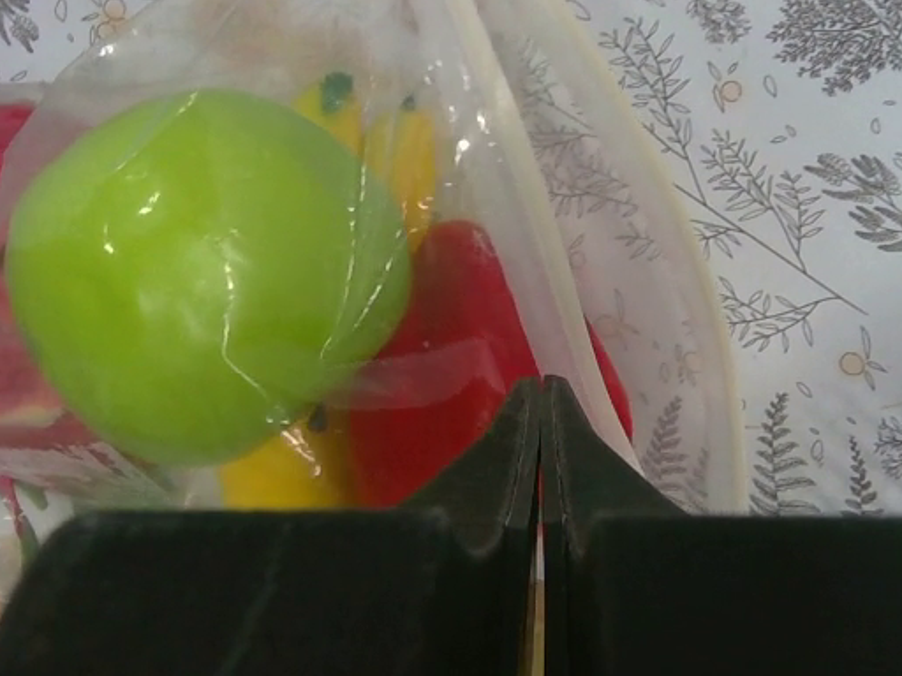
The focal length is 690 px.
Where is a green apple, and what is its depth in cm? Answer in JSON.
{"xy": [208, 261], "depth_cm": 12.8}
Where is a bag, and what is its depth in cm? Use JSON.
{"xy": [333, 243], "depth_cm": 14.3}
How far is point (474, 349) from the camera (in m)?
0.17
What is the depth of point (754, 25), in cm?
25.1
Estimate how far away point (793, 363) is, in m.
0.25
